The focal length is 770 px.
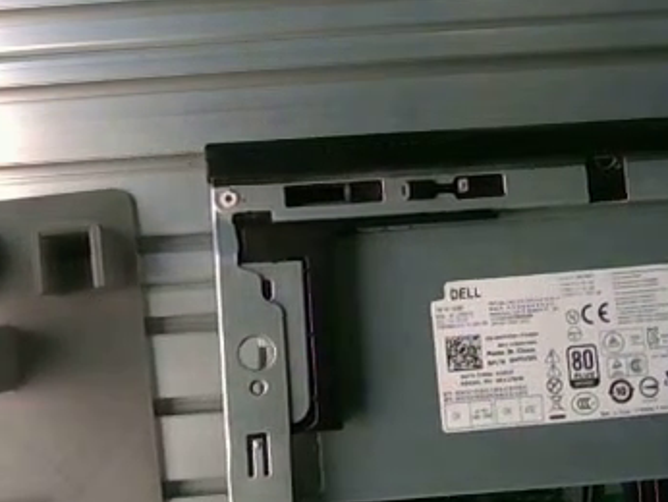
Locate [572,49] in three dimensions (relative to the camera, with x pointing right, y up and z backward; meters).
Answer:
(0.119, 0.102, -0.398)

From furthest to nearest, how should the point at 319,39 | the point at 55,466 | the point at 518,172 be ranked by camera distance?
the point at 319,39 → the point at 55,466 → the point at 518,172

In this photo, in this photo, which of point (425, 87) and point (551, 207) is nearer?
point (551, 207)

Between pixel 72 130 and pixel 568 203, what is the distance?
0.250 metres

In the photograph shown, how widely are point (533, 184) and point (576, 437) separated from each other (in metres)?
0.073

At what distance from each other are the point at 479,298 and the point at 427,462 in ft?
0.160

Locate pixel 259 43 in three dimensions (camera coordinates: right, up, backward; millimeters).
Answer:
(-38, 103, -381)

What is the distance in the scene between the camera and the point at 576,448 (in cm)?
22.3

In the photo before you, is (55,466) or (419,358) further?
(55,466)

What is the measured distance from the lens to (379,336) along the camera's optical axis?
218 mm

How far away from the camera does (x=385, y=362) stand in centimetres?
21.8

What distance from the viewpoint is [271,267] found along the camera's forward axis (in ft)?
0.668

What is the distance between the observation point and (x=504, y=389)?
22.1 centimetres

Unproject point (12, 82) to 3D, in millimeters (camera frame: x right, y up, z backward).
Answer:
(-160, 84, -367)

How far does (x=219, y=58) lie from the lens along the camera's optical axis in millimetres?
379

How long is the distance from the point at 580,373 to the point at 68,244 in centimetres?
22.1

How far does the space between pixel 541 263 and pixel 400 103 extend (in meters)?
0.181

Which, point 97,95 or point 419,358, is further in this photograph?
point 97,95

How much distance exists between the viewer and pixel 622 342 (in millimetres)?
226

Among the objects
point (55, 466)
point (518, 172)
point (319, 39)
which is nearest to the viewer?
point (518, 172)

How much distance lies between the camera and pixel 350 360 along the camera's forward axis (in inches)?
8.53

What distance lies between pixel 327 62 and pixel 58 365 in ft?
0.651

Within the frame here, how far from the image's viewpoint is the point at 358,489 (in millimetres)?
215
